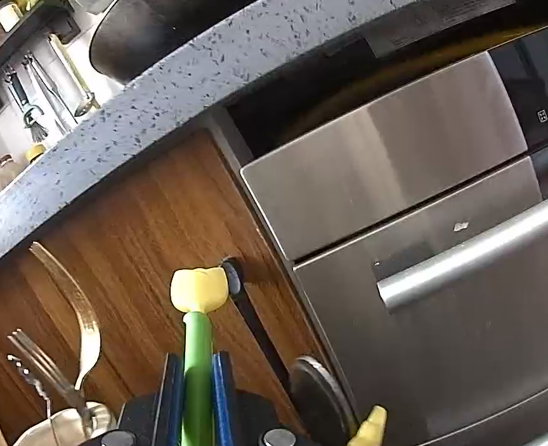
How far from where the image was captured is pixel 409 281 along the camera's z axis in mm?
225

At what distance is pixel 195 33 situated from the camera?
0.42 m

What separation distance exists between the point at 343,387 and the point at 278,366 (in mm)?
69

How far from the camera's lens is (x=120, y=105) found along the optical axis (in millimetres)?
230

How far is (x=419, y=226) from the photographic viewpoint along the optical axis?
0.851ft

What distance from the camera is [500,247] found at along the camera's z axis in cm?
21.1

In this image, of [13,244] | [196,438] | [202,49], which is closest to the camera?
[196,438]

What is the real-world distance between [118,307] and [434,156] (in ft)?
0.89

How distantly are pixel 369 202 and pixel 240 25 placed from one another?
13.9 cm

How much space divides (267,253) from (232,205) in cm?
4.1

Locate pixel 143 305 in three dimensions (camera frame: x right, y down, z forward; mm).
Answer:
(-104, 66, 297)

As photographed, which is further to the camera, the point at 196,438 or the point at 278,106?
the point at 278,106

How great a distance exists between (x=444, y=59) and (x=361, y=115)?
151mm

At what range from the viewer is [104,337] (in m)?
0.31

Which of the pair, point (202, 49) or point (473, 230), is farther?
point (473, 230)

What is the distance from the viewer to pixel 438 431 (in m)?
0.30

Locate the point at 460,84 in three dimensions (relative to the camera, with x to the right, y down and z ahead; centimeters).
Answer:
(13.0, -9.5, 23.3)

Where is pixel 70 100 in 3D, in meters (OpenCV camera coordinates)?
(-0.457, -0.303, 0.794)

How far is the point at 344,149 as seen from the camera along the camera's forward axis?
25.3 cm

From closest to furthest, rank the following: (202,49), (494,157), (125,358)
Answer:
1. (202,49)
2. (494,157)
3. (125,358)

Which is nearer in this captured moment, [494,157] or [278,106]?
[494,157]

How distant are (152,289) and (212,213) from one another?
0.08 meters

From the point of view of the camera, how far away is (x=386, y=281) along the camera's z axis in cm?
23.2
